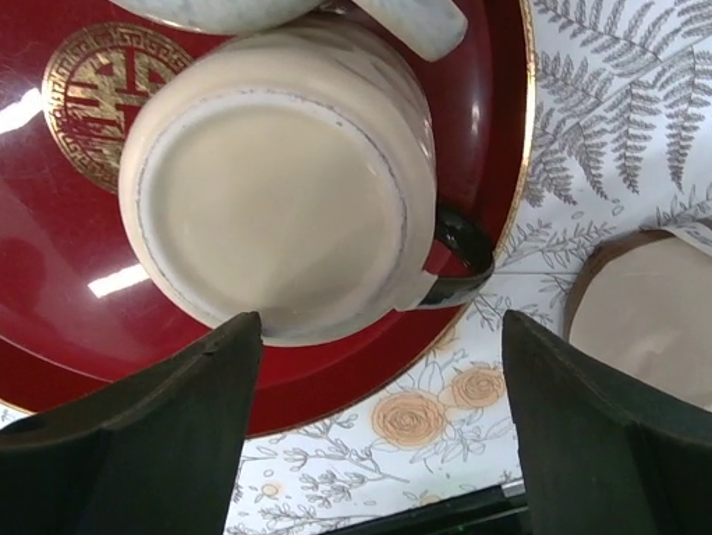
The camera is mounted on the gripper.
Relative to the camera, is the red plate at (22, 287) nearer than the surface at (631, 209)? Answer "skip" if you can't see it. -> no
